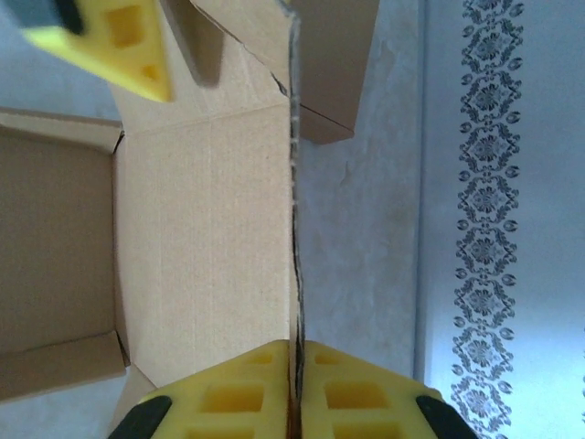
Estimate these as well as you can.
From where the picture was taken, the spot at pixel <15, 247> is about 216 mm away.
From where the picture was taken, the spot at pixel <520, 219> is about 385 mm away.
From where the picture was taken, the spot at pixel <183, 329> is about 184 mm away.
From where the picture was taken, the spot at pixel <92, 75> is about 260 mm away.
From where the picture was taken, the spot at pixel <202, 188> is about 165 mm away.
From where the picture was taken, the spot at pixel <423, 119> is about 476 mm away.
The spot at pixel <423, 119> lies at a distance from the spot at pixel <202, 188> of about 397 mm.
